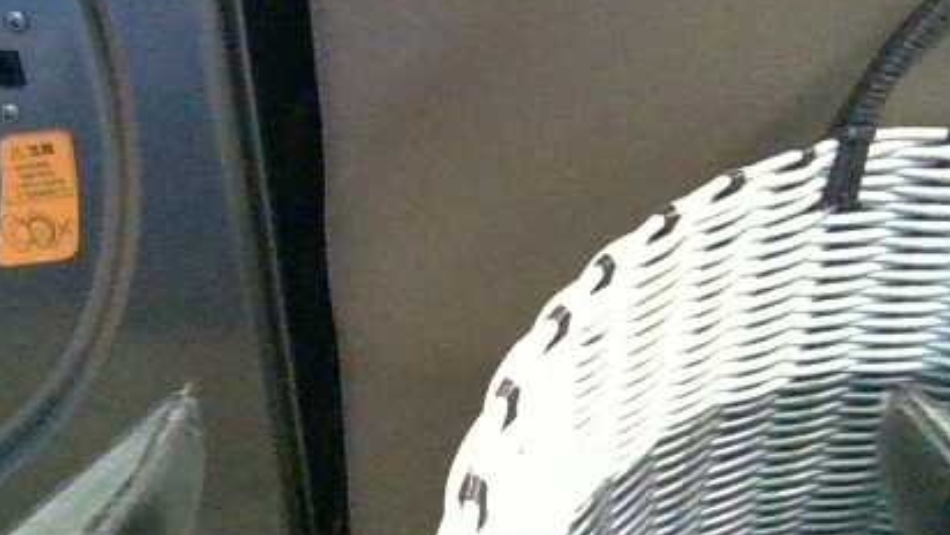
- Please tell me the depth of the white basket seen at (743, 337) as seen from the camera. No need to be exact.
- around 0.36m
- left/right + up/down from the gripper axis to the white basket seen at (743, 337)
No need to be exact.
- right: 0.11m, down: 0.16m
